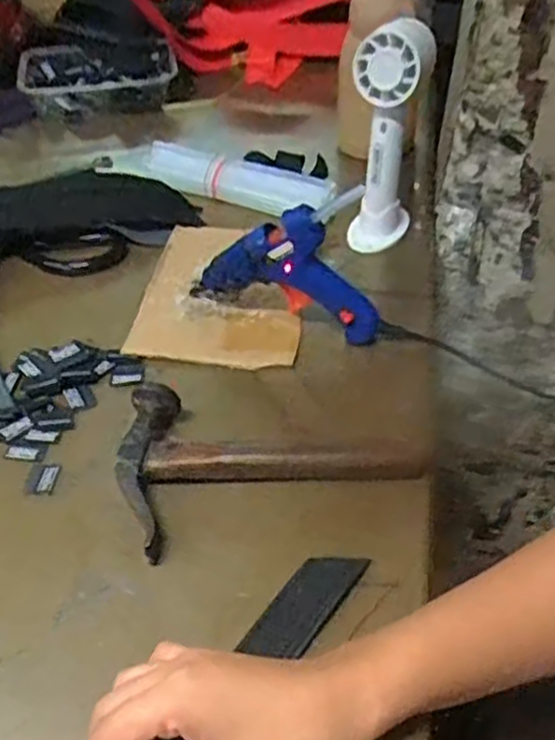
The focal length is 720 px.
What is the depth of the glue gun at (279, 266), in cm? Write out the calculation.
Endpoints: (195, 295), (364, 295)
Physical size ≈ 12.1 cm
Apparent size = 364 - 195 = 169 px
Distance = focal length · physical size / apparent size = 720 · 12.1 / 169 = 51.6 cm
